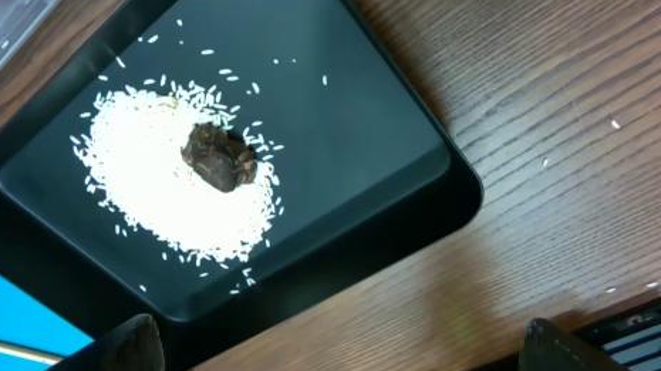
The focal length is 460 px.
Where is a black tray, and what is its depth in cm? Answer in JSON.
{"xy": [343, 104], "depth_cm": 25.7}
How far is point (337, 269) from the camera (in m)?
0.295
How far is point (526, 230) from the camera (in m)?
0.298
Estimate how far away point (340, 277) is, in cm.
29.0
